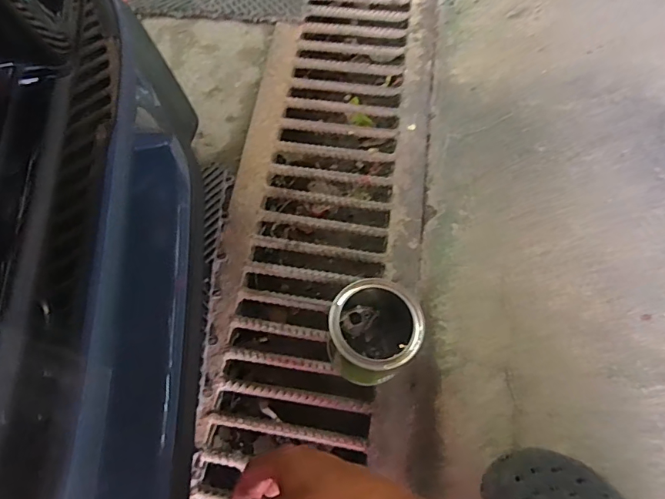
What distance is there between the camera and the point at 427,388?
64.4 centimetres

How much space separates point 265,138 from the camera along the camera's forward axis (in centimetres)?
82.3

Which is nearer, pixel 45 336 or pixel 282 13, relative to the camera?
pixel 45 336

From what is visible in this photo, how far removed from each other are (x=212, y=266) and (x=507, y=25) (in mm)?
725

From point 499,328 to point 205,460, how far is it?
1.437 ft

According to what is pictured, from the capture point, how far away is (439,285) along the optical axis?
27.68 inches

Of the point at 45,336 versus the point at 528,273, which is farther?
the point at 528,273

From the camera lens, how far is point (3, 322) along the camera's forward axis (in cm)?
18.0

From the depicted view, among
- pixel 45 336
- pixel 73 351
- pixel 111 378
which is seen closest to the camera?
pixel 45 336

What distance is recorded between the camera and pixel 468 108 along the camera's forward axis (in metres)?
0.834

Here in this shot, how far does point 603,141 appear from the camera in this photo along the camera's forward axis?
76.8cm

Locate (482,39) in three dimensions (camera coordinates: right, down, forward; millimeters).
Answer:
(284, -401, 908)

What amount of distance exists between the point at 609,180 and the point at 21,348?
0.798 meters

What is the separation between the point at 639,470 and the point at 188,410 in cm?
53.0

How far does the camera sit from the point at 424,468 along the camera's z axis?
0.603m

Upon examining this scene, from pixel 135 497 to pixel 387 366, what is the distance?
288 mm

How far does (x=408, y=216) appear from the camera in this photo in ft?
2.478

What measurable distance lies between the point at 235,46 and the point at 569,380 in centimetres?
82.6

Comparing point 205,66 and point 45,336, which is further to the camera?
point 205,66

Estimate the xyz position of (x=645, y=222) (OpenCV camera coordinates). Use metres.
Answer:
(0.447, -0.038, 0.703)

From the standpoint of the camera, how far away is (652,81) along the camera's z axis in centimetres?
81.1

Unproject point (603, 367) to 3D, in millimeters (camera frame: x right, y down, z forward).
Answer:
(344, 151, 620)

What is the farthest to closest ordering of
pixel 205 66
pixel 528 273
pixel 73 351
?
1. pixel 205 66
2. pixel 528 273
3. pixel 73 351
